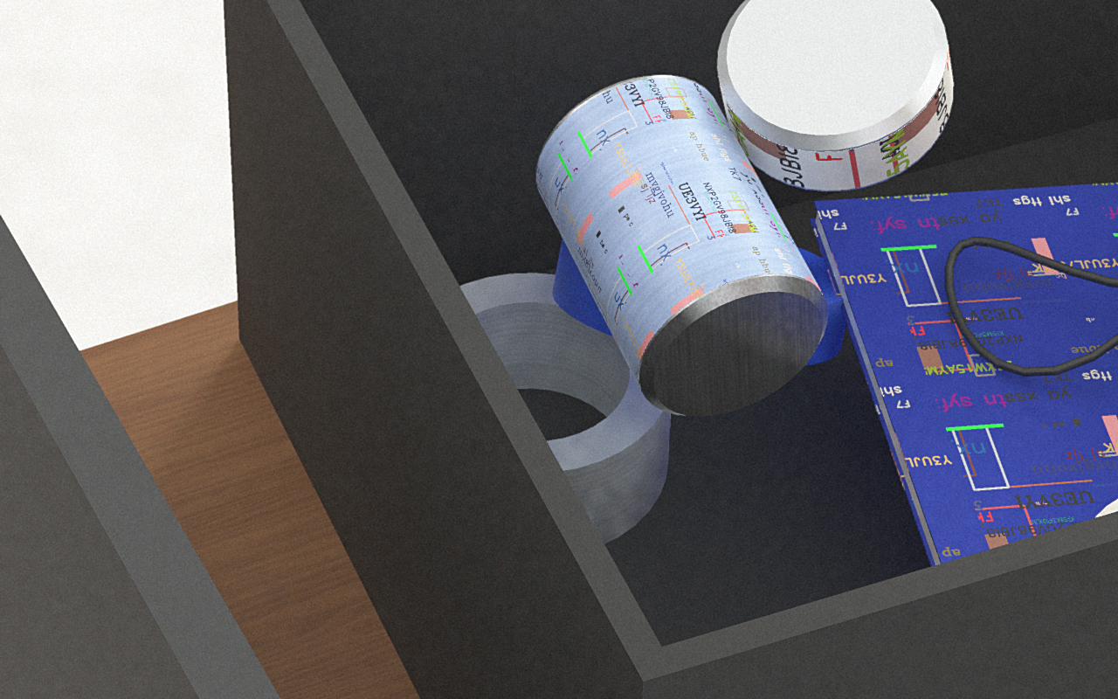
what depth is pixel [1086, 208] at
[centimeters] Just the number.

168

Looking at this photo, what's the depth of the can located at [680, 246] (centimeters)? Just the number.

153

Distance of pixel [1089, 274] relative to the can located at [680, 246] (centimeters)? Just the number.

18

